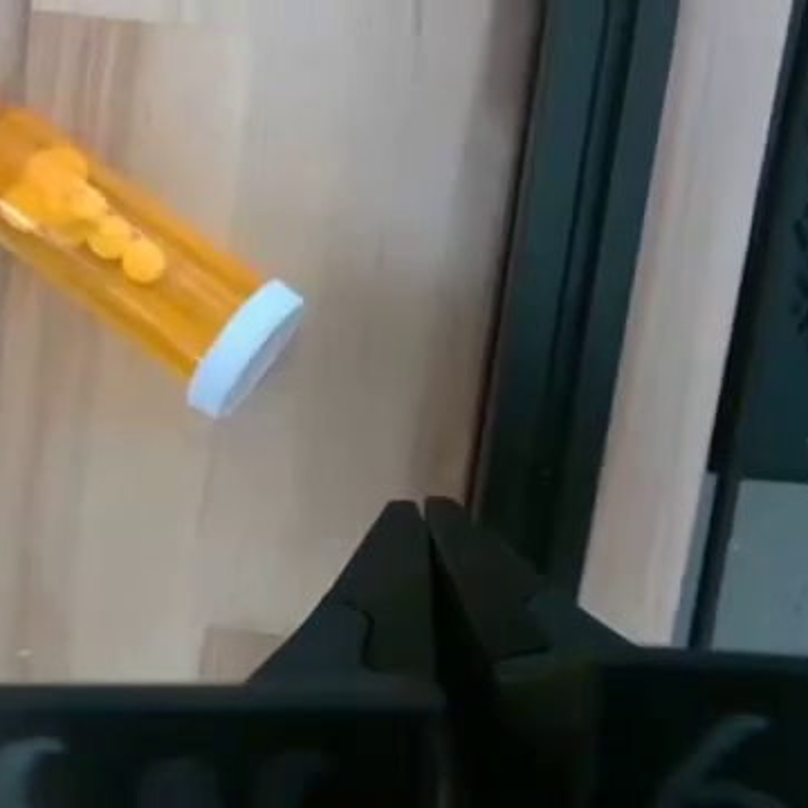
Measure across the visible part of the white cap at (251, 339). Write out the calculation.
Real size ≈ 2.6 cm
Edges: (197, 410), (290, 289)
Size in pixels = √((290 - 197)² + (410 - 289)²) = 153 px
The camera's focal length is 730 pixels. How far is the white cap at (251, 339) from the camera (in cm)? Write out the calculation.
Distance from the camera = focal length × real size / size in pixels = 730 × 2.6 / 153 = 12.4 cm
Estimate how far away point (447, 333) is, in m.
0.142
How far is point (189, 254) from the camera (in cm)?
13.3
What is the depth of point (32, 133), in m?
0.134
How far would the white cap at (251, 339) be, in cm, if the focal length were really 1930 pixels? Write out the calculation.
Distance from the camera = focal length × real size / size in pixels = 1930 × 2.6 / 153 = 32.8 cm
